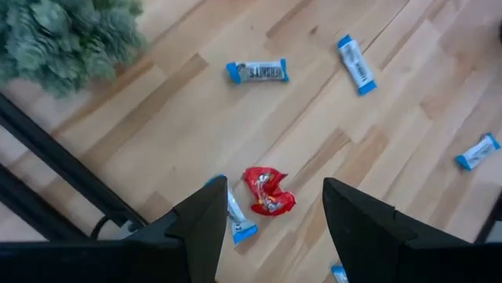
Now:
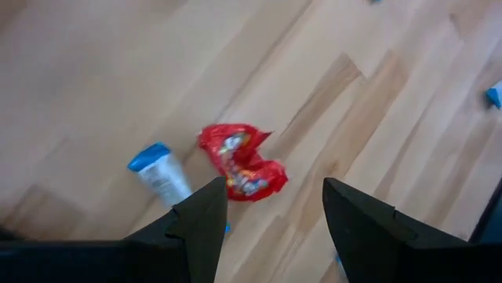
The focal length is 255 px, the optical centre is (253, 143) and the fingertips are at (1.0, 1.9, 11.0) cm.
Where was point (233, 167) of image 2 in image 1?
[262, 193]
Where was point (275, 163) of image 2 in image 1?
[289, 194]
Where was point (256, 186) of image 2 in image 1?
[275, 206]
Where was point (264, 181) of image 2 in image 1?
[281, 203]
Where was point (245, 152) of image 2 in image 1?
[271, 185]
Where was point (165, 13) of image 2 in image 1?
[232, 103]
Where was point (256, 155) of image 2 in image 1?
[277, 187]
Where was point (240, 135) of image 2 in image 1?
[268, 174]
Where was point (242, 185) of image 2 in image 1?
[267, 204]
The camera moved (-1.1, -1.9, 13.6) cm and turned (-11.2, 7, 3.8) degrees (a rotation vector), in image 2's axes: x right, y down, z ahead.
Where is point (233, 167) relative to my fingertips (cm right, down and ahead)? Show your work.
Same point in image 1: (262, 193)
Lens distortion: small
Without the rotation = (262, 193) rotated by (11.2, -7, -3.8) degrees = (232, 143)
Parallax in y = 143 - 167 = -24 px
Pixels from centre = 143 - 143 = 0 px
Depth = (focal length · move down - pixels from centre · move ahead) / parallax = (255 · (-1.9) - 0 · 13.6) / (-24) = (-484.5 - 0) / (-24) = -484.5 / (-24) = 20.2 cm
Right of the camera = (x - centre x) · depth / focal length = (233 - 253) · 20.2 / 255 = -1.6 cm
Down from the camera = (y - centre y) · depth / focal length = (167 - 143) · 20.2 / 255 = 1.9 cm
Offset = (right, down, depth) - fingertips = (-1.6, 1.9, 20.2) - (1.0, 1.9, 11.0) = (-2.6, 0.0, 9.2) cm
Between the fingers? no
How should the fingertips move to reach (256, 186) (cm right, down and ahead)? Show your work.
Same point in image 1: (275, 206)
Lens distortion: small
Without the rotation = (275, 206) rotated by (11.2, -7, -3.8) degrees = (246, 154)
Parallax in y = 154 - 186 = -32 px
Pixels from centre = 154 - 143 = 11 px
Depth = (focal length · move down - pixels from centre · move ahead) / parallax = (255 · (-1.9) - 11 · 13.6) / (-32) = (-484.5 - 149.6) / (-32) = -634.1 / (-32) = 19.8 cm
Right of the camera = (x - centre x) · depth / focal length = (256 - 253) · 19.8 / 255 = 0.2 cm
Down from the camera = (y - centre y) · depth / focal length = (186 - 143) · 19.8 / 255 = 3.3 cm
Offset = (right, down, depth) - fingertips = (0.2, 3.3, 19.8) - (1.0, 1.9, 11.0) = (-0.8, 1.4, 8.8) cm
Between the fingers? no
